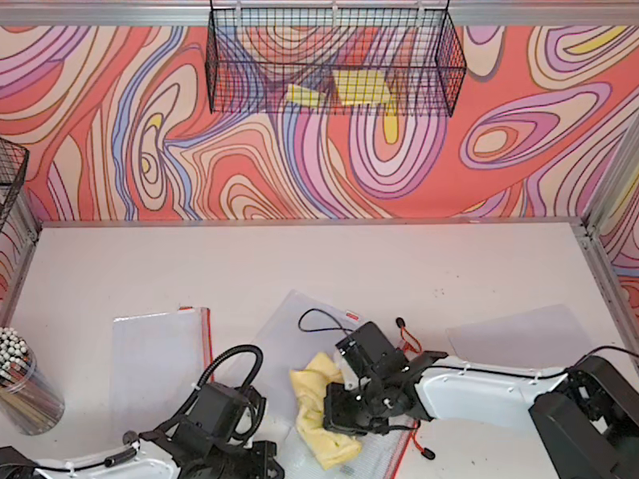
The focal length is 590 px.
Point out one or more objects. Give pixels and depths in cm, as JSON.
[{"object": "yellow sticky note pad", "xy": [355, 85], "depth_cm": 91.5}, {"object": "small yellow sticky note", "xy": [302, 95], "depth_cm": 83.9}]
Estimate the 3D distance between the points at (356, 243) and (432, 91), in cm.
40.8
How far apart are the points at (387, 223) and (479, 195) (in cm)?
19.7
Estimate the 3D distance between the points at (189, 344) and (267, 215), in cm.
36.1
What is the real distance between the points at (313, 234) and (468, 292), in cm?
34.8
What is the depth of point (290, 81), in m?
1.032
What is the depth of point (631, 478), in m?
0.495
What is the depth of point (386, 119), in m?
1.097
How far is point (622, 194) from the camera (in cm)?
118.0
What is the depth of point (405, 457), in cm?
91.2
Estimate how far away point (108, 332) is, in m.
1.068
